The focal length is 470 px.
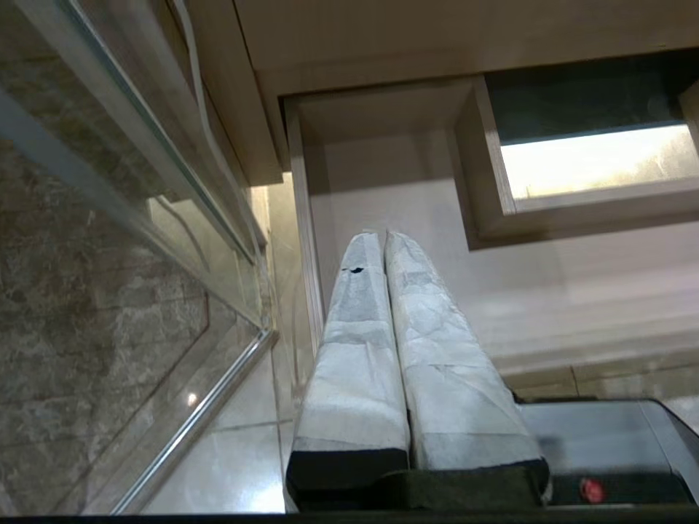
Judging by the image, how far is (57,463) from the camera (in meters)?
0.813

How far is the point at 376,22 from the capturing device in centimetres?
49.6

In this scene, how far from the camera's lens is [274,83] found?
0.584 metres

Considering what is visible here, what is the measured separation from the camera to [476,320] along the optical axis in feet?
2.280

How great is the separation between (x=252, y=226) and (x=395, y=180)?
0.258 m

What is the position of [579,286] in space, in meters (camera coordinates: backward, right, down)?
(-0.718, 0.341, 0.037)

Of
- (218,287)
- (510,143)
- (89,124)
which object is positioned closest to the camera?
(89,124)

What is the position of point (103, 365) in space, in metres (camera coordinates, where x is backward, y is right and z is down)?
(-0.863, -0.463, 0.194)

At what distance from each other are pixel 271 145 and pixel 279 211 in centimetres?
33.4

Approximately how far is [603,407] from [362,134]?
53.8cm

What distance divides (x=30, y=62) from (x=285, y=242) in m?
0.734

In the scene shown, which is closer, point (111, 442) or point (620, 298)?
point (620, 298)

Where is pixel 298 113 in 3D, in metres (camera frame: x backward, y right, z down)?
(-0.659, -0.074, -0.206)

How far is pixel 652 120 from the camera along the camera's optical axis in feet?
2.759

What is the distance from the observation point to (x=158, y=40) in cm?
40.5

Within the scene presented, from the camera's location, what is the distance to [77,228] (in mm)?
945

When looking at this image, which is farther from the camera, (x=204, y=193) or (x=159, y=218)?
(x=204, y=193)

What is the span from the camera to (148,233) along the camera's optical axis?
0.384 metres

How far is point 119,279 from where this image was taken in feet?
3.013

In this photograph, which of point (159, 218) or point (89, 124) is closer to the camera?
point (89, 124)

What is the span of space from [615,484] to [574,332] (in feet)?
0.694

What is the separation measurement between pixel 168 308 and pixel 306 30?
0.615 metres

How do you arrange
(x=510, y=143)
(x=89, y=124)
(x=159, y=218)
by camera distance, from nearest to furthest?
1. (x=89, y=124)
2. (x=159, y=218)
3. (x=510, y=143)
